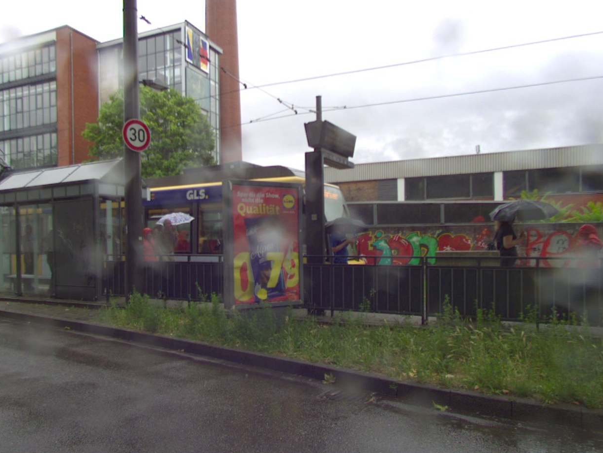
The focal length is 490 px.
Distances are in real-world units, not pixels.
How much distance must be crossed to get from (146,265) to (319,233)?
11.9ft

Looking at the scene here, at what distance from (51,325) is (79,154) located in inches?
1262

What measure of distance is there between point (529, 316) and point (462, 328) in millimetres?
1009

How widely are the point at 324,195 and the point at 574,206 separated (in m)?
17.2

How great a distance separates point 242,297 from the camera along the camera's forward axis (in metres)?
7.07

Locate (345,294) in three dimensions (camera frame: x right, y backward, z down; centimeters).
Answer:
(68, -786, 105)

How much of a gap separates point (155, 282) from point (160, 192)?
3948 millimetres

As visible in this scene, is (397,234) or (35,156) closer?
(397,234)

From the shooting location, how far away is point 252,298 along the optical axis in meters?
7.22

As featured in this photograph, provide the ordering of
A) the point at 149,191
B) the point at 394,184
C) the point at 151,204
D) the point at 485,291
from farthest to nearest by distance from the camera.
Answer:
the point at 394,184 > the point at 151,204 > the point at 149,191 > the point at 485,291

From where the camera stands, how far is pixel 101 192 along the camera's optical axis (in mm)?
10216

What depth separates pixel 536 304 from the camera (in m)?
5.97

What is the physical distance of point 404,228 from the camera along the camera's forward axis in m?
17.2

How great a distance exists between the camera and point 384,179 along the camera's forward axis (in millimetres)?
24047

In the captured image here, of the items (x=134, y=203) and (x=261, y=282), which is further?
(x=134, y=203)

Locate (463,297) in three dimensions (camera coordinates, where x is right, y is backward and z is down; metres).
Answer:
(2.27, -7.25, 0.98)

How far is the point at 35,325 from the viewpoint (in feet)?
29.3

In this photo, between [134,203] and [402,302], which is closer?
[402,302]

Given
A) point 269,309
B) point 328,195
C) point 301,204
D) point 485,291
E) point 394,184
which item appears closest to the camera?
point 269,309

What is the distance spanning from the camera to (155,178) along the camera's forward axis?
42.8 feet

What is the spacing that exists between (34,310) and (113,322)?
2960 mm

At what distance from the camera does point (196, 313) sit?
7449 mm

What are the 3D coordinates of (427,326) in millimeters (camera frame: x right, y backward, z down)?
(1770, -7197, 1377)
